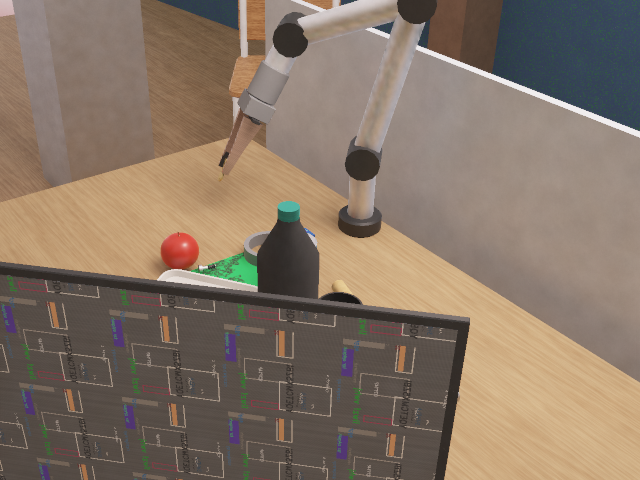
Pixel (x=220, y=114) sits 3.94 m from the camera.
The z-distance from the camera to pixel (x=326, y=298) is 1.22 m.
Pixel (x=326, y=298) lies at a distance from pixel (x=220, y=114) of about 2.86 m.
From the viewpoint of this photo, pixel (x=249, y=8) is 3.21 m away.
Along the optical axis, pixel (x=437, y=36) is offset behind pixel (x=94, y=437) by 2.91 m.
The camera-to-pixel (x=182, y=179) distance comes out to 1.77 m.
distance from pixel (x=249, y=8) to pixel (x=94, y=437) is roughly 2.68 m
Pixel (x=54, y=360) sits 0.74 m from the camera.
